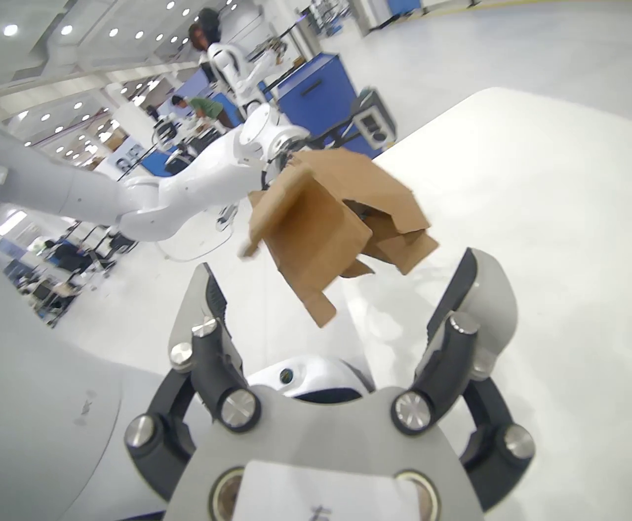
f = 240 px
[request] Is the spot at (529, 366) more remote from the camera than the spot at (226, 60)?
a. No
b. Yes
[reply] a
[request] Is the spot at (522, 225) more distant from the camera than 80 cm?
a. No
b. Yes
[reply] a
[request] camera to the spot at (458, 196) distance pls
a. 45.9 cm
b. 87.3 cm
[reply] a
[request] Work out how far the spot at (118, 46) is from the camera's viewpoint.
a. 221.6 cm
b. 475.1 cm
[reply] b
